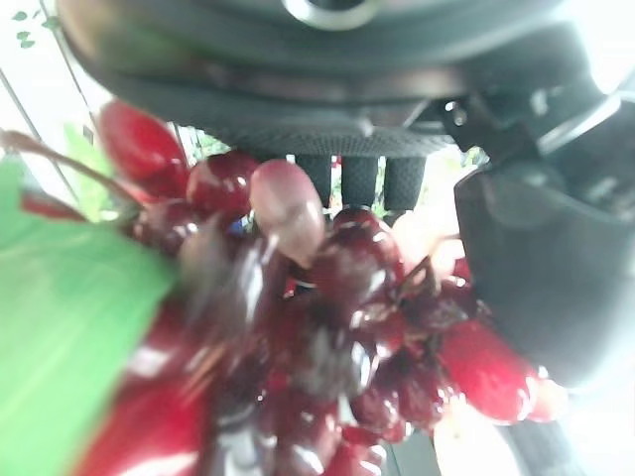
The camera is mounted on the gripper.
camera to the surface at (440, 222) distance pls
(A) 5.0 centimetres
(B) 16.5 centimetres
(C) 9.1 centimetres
(C) 9.1 centimetres
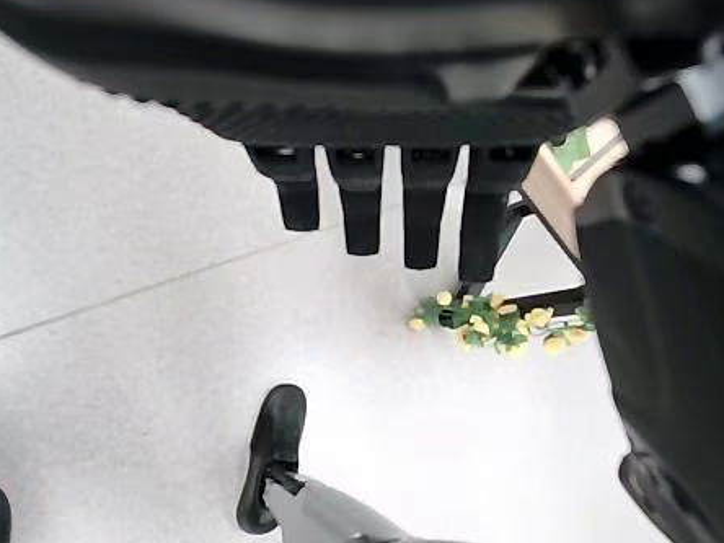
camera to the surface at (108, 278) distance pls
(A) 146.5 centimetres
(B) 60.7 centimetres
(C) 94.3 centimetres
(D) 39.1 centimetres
(B) 60.7 centimetres
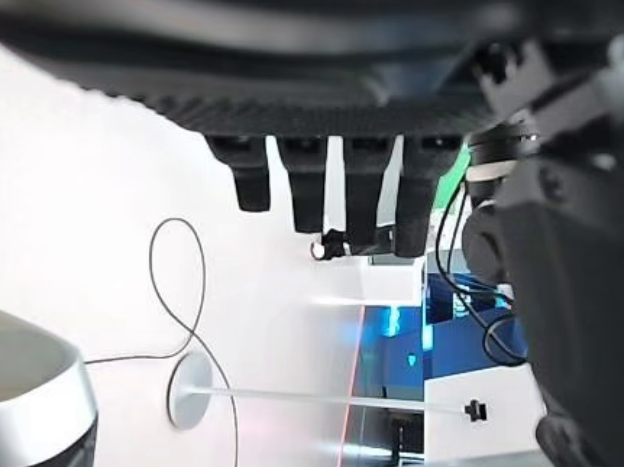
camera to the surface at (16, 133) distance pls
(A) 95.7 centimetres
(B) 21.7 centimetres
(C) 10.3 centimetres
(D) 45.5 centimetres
(A) 95.7 centimetres
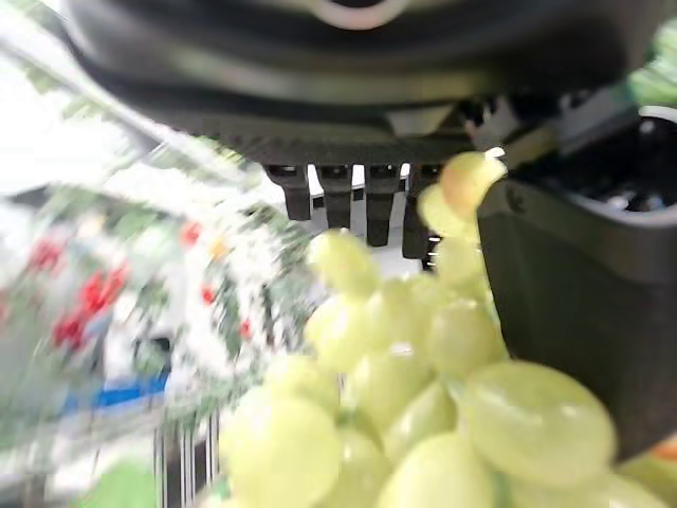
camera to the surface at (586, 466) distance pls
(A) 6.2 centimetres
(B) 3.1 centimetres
(A) 6.2 centimetres
